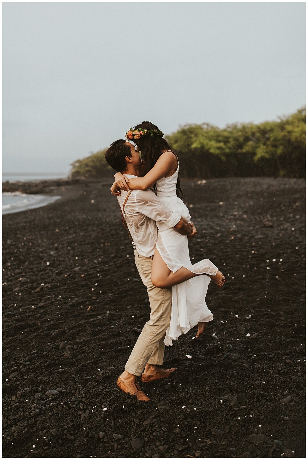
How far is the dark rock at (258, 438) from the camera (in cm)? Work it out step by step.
Edge pixels: (247, 439), (266, 437)
Real size ≈ 14.7 cm
Apparent size = √((266 − 247)² + (439 − 437)²) = 19 px
Focal length ≈ 360 px
Depth = focal length × real size / apparent size = 360 × 14.7 / 19 = 278.5 cm
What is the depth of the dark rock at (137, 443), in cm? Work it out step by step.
Edge pixels: (130, 443), (144, 443)
Real size ≈ 10.7 cm
Apparent size = 144 − 130 = 14 px
Depth = focal length × real size / apparent size = 360 × 10.7 / 14 = 275.1 cm
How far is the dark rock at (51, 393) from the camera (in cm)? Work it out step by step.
Edge pixels: (45, 393), (59, 392)
Real size ≈ 13.7 cm
Apparent size = √((59 − 45)² + (393 − 392)²) = 14 px
Depth = focal length × real size / apparent size = 360 × 13.7 / 14 = 352.3 cm
